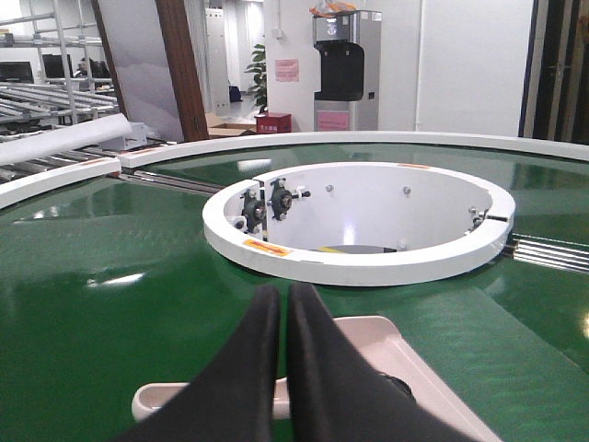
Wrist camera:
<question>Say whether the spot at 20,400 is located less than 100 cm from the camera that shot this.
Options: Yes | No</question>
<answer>Yes</answer>
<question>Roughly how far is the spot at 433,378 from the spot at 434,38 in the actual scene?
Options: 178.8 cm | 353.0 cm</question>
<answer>353.0 cm</answer>
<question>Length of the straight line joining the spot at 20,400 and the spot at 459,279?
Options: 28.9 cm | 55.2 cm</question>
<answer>55.2 cm</answer>
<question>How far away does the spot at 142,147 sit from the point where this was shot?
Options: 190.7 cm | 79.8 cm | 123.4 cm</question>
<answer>190.7 cm</answer>
